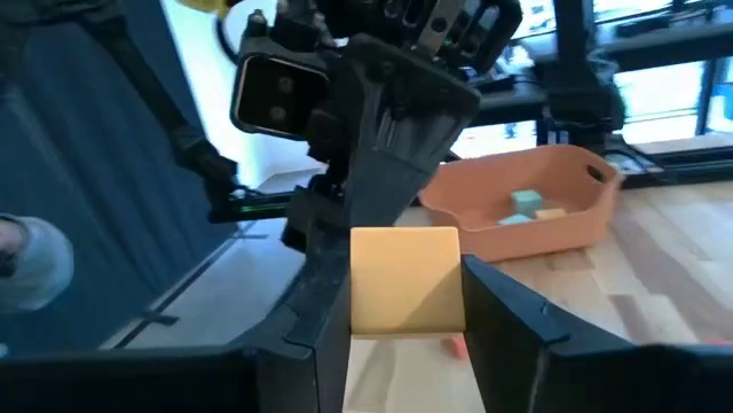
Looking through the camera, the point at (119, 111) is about 189.4 cm away.
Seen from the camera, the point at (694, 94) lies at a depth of 209.4 cm.
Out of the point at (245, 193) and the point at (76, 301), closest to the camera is the point at (245, 193).
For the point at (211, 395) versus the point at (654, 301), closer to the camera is the point at (211, 395).
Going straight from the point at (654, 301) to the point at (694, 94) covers 248.4 cm.
